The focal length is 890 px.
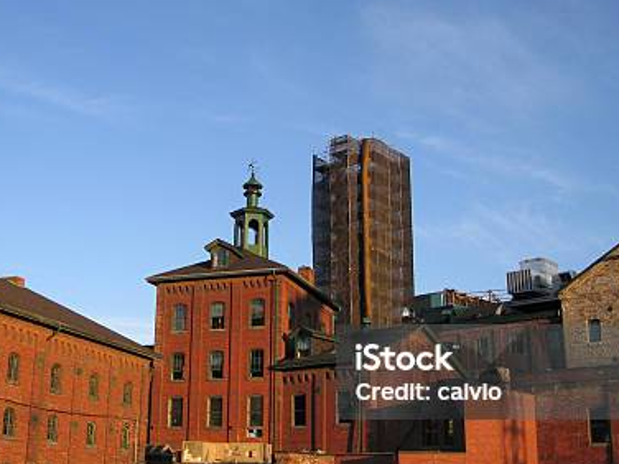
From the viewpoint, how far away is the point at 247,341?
51935mm

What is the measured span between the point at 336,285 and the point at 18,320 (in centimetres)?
4167

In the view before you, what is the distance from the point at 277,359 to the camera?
50.8 metres

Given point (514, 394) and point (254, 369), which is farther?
point (254, 369)

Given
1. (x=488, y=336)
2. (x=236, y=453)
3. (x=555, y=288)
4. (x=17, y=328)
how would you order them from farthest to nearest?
(x=555, y=288), (x=488, y=336), (x=236, y=453), (x=17, y=328)

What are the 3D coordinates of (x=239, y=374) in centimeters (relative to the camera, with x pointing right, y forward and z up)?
(-406, 5137, -828)

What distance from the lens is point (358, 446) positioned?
45.9 meters

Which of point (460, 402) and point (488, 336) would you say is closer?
point (460, 402)

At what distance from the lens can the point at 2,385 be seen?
3736cm

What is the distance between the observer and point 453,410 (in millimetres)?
43168

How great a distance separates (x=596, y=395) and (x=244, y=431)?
19922mm

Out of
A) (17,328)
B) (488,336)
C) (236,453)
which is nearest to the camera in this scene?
(17,328)

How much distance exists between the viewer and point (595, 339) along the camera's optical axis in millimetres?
49281

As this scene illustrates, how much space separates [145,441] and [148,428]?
0.79 metres

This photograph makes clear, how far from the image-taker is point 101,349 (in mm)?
45188

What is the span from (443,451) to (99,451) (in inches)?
671

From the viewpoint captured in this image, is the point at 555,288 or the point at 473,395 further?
the point at 555,288

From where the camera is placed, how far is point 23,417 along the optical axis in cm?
3850

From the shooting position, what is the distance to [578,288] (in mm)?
50092

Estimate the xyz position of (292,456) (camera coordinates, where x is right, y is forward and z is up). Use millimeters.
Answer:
(-838, 42760, -10841)

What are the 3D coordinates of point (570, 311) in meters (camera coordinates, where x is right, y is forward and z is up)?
(14.39, 50.33, -4.44)

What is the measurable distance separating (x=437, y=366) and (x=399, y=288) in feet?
112

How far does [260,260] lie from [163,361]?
8.46 metres
